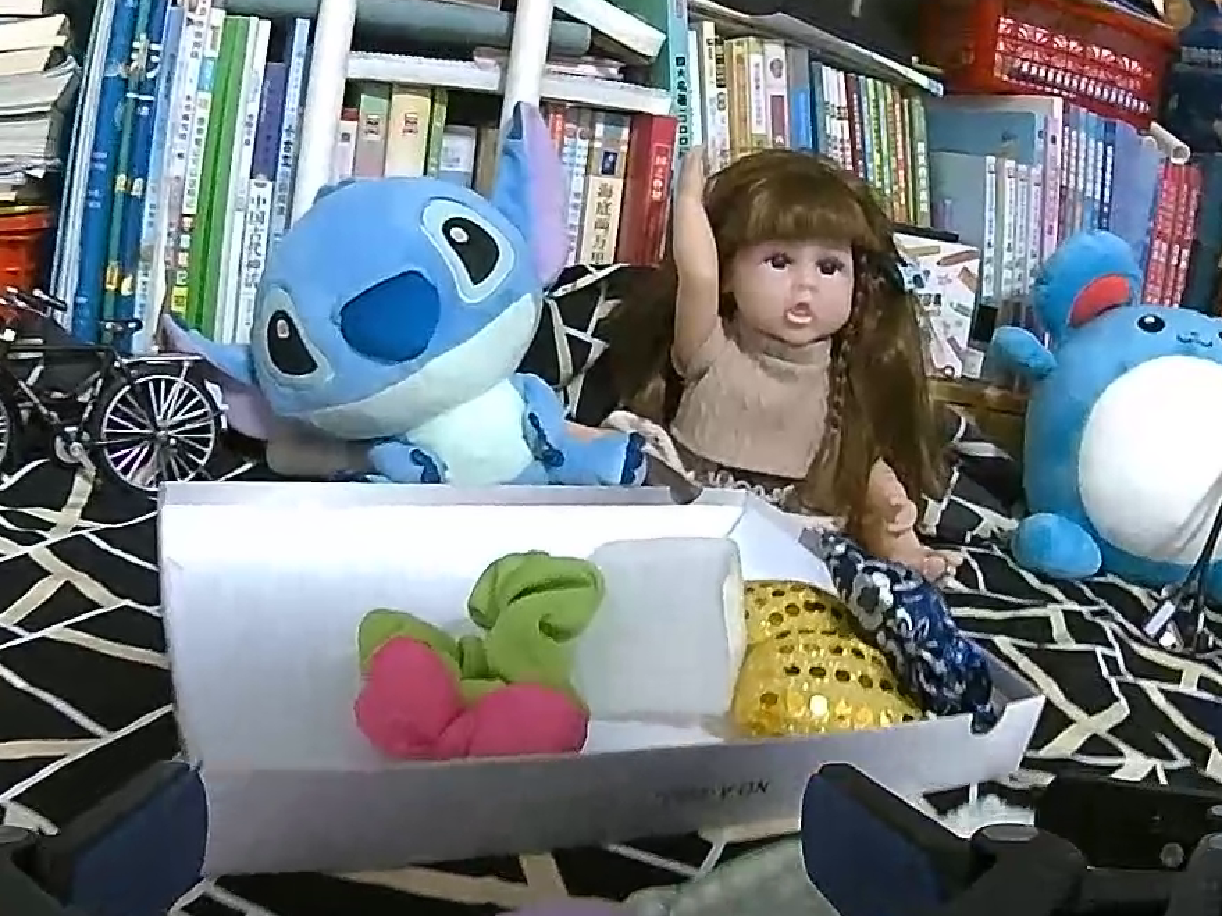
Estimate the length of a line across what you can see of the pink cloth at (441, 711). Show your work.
Real size ≈ 6.0 cm
Opposite edges: (363, 684), (556, 752)
Size in the image = √((556 − 363)² + (752 − 684)²) = 205 px
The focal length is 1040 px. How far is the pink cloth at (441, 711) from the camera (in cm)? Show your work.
Distance = focal length × real size ÷ size in the image = 1040 × 6.0 ÷ 205 = 30.4 cm
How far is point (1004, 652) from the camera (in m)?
0.471
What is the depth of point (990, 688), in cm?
34.0
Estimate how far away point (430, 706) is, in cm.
29.3
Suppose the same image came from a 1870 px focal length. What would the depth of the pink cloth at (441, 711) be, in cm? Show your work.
Distance = focal length × real size ÷ size in the image = 1870 × 6.0 ÷ 205 = 54.7 cm
